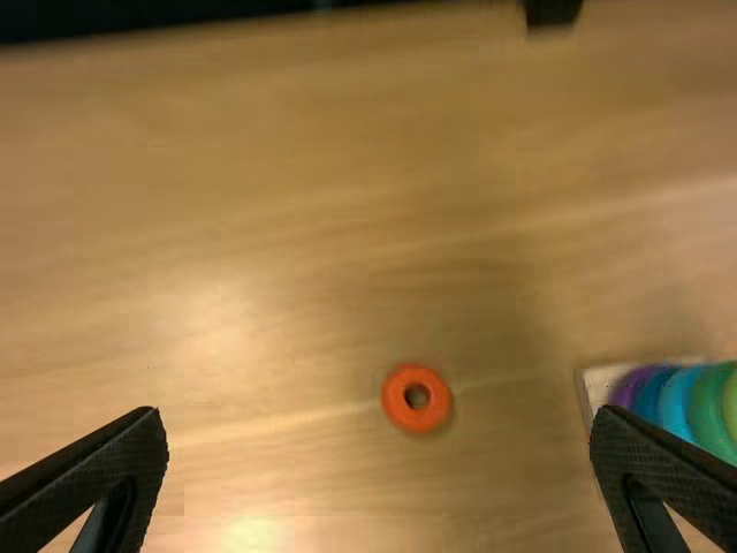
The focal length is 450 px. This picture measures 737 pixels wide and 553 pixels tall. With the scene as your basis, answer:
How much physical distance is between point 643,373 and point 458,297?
0.12m

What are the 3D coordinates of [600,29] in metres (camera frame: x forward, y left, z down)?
(0.414, -0.212, -0.228)

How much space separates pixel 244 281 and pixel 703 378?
0.28m

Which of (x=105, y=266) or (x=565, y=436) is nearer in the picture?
(x=565, y=436)

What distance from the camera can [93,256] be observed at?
320 millimetres

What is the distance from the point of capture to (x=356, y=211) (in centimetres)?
34.0

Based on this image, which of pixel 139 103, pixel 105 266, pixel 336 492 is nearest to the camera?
pixel 336 492

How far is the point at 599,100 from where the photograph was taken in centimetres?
38.5

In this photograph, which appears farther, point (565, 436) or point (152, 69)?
point (152, 69)

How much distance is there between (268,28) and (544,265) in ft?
1.03

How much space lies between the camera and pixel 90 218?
330mm

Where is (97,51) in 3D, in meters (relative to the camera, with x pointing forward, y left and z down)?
(0.384, 0.237, -0.193)

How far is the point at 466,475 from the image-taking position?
28.0 centimetres

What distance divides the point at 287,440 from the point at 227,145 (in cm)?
22.8

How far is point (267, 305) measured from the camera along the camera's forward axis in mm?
313

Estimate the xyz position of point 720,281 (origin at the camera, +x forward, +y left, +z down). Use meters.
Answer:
(0.331, -0.259, 0.005)

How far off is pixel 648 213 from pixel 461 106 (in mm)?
172

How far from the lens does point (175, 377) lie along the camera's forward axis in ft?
0.96

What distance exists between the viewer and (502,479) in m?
0.28

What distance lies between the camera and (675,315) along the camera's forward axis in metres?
0.32

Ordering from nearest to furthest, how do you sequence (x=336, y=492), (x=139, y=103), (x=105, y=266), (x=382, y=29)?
(x=336, y=492) < (x=105, y=266) < (x=139, y=103) < (x=382, y=29)

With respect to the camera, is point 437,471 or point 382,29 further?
point 382,29

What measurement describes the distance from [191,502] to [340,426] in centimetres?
9.9
